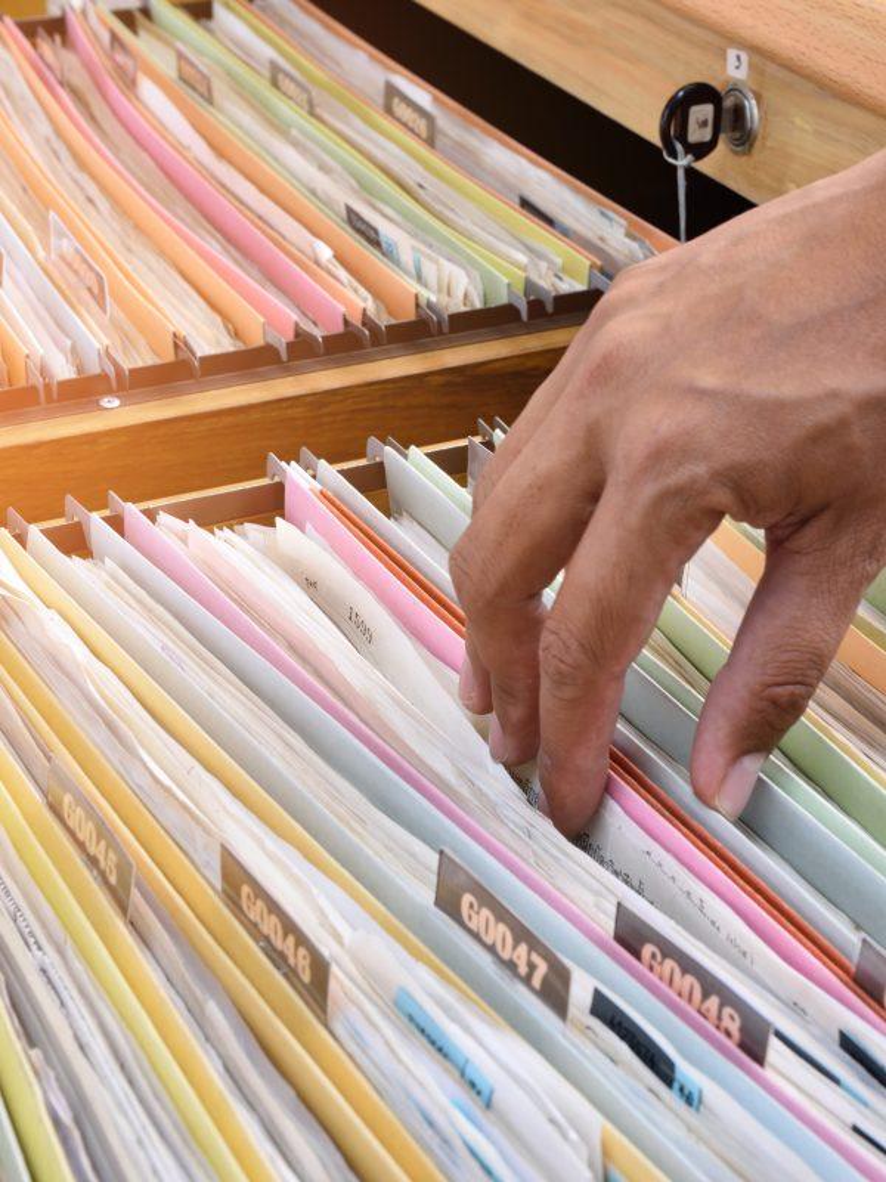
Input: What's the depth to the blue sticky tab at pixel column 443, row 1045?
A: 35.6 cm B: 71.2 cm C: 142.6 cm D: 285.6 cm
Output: B
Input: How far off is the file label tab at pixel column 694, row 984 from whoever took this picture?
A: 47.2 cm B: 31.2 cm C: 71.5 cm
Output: C
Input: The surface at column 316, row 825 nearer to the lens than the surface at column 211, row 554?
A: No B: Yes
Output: B
